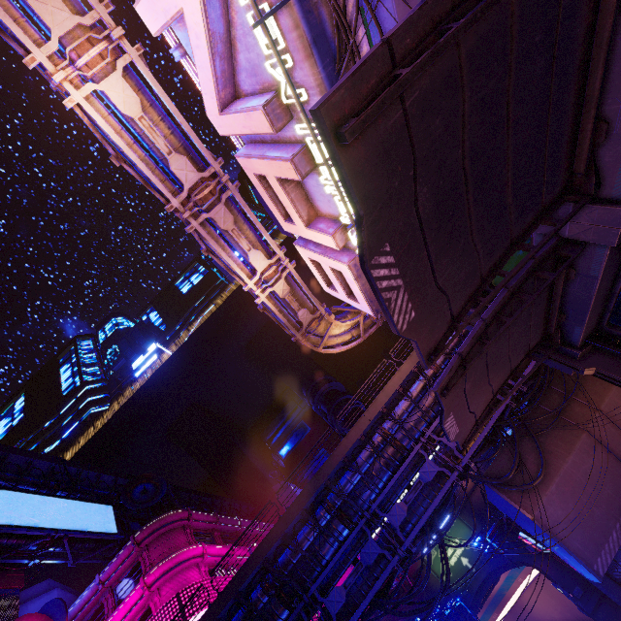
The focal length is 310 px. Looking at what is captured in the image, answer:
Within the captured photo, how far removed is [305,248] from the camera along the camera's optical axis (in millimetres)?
12656

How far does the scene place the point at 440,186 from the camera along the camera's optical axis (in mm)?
3377

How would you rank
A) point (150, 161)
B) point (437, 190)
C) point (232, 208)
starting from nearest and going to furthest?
point (437, 190) → point (150, 161) → point (232, 208)

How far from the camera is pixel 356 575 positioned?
15.5 metres

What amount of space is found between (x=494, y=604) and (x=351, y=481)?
6543cm

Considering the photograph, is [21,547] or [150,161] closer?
[150,161]

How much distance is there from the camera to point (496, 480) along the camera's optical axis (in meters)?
15.6

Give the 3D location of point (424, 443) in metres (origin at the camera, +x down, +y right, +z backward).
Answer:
(7.50, 6.41, -17.45)

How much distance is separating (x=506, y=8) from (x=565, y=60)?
154cm

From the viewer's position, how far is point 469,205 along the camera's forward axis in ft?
12.9

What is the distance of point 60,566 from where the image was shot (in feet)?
214

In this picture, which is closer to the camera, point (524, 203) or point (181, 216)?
point (524, 203)

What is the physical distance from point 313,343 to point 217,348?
54547mm

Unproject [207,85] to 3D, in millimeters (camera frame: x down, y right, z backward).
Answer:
(-5816, -2676, -8039)

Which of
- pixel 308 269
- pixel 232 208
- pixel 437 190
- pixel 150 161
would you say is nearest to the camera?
pixel 437 190

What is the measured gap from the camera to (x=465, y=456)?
16234mm

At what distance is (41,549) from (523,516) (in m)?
41.9

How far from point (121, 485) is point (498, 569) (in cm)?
5063

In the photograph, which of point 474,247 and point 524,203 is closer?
point 474,247

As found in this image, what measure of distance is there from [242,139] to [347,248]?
17.0ft

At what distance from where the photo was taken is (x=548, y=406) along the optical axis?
18.7 meters

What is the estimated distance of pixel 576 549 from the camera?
16344mm

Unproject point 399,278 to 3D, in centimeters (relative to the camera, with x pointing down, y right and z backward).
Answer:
(-35, 100, -349)
